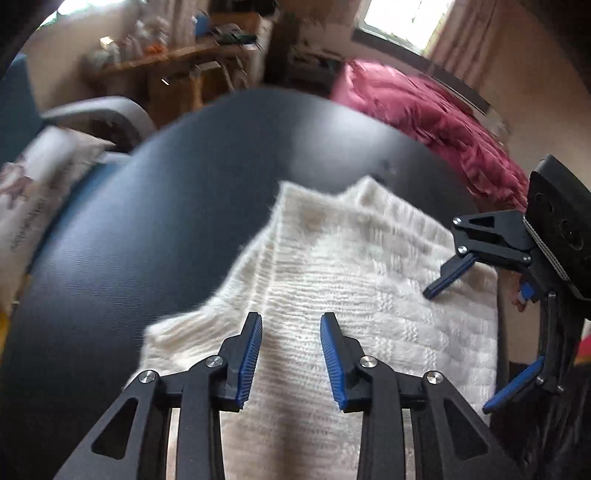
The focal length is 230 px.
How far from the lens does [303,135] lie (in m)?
0.299

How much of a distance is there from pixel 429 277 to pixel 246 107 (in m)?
0.374

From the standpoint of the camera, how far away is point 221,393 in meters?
0.063

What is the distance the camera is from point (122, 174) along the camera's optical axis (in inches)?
8.04

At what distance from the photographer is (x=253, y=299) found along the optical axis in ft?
0.471

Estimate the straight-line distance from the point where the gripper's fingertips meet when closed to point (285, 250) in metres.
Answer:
0.053

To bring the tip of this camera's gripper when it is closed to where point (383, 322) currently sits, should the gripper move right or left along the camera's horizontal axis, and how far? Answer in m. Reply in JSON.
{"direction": "right", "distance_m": 0.065}

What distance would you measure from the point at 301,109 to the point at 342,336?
0.402 meters

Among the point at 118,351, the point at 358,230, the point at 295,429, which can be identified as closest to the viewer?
the point at 295,429

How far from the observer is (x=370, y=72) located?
90.2 cm

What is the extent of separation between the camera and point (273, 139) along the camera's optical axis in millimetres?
279

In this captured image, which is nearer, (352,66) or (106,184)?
(106,184)

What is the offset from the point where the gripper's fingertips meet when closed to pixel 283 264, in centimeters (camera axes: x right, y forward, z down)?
(-0.5, 2.9, -2.9)

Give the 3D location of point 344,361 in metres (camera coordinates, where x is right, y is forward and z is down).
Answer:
(0.020, 0.077, 0.040)

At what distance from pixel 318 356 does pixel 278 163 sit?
0.703 feet

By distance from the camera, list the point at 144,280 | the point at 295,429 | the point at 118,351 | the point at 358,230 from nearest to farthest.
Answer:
1. the point at 295,429
2. the point at 118,351
3. the point at 144,280
4. the point at 358,230

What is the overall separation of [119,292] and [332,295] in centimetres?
16.6

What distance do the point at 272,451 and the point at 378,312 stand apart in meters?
0.114

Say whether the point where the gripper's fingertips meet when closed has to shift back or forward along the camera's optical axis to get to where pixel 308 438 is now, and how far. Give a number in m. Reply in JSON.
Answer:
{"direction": "back", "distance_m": 0.033}

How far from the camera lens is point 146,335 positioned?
129mm

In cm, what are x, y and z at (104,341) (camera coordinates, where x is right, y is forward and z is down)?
(-14.2, 12.0, 6.5)

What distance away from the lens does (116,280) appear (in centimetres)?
14.7

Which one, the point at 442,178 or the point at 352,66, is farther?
the point at 352,66

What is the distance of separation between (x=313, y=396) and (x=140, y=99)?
52.98 inches

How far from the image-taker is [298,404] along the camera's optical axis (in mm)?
108

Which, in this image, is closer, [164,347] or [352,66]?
[164,347]

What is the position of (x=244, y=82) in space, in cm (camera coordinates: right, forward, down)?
(-34.4, 130.3, -129.2)
